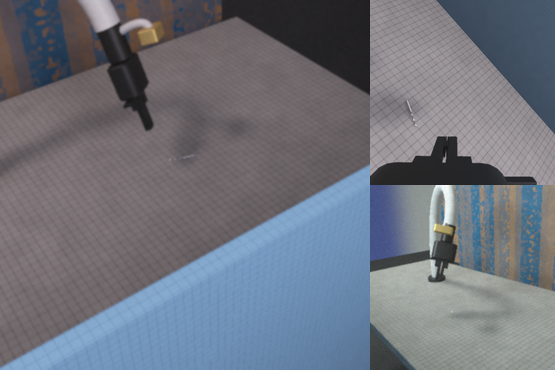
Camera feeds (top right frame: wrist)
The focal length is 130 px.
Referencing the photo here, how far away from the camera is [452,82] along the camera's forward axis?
29.9 centimetres

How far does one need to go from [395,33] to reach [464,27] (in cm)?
51.8

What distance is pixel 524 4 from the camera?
0.454 m

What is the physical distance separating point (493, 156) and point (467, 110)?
0.112 m

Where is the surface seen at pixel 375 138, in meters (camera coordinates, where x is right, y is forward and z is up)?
(-0.156, 0.225, -0.082)

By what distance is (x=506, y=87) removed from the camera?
1.115ft

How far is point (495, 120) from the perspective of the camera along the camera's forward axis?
0.999ft

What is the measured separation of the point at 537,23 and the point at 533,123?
357 millimetres

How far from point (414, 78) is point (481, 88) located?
0.520ft

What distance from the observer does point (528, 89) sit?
670mm

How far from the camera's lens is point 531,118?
0.336m

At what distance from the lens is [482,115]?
29.8 cm

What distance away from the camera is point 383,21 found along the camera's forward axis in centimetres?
28.9

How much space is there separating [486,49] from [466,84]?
473mm

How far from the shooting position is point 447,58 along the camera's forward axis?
0.313 meters

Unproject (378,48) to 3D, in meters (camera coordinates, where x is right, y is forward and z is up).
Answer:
(-0.182, 0.270, 0.096)

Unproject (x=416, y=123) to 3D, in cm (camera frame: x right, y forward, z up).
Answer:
(-9.1, 25.2, -6.1)
